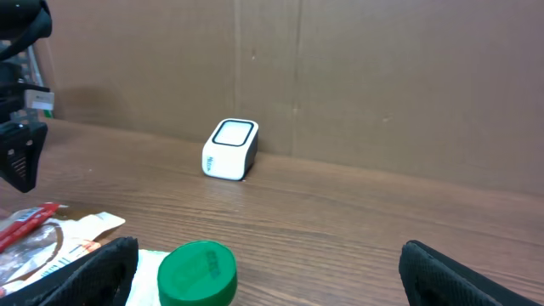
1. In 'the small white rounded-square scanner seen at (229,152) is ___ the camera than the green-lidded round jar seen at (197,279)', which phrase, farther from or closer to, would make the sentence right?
farther from
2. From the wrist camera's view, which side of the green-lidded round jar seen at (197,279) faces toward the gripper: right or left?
right
